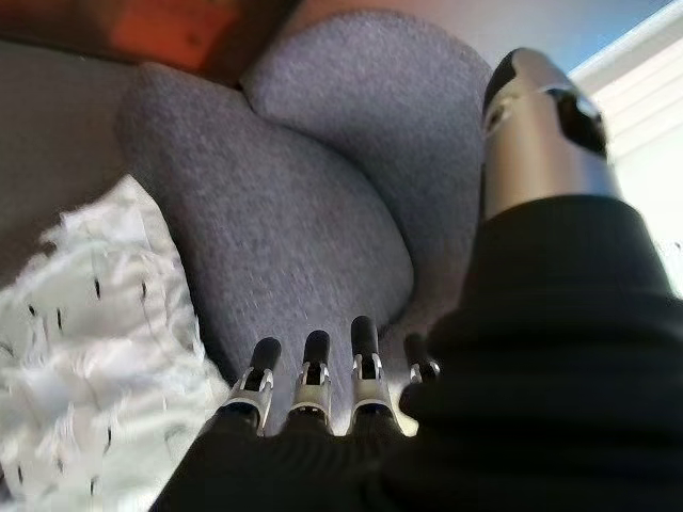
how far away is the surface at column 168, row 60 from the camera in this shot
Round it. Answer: approx. 101 cm
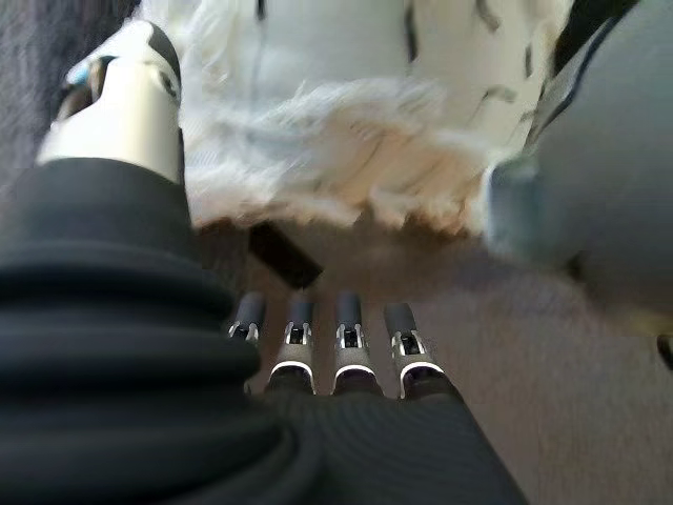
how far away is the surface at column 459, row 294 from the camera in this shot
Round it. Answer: approx. 35 cm
